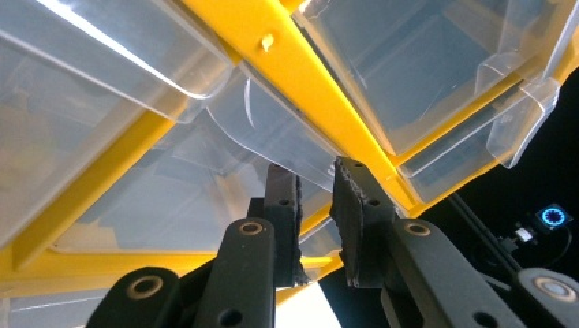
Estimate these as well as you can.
Which is the closer of the two, the surface at (x=415, y=125) or the surface at (x=297, y=93)?

the surface at (x=297, y=93)

From this vantage point, how far off is the surface at (x=402, y=250)?

6.6cm

which of the surface at (x=307, y=79) and the surface at (x=479, y=119) does the camera see from farther away

the surface at (x=479, y=119)

What is the distance between the camera and the surface at (x=452, y=294)?

5.3cm

Depth reading at the surface at (x=256, y=242)?

6.7cm

Using depth, how far is the surface at (x=402, y=250) from the surface at (x=307, y=79)?

4.5cm

how far the surface at (x=256, y=242) from the surface at (x=415, y=125)

10.8cm

Straight-line distance, the surface at (x=452, y=294) to the surface at (x=297, y=93)?

5.2cm

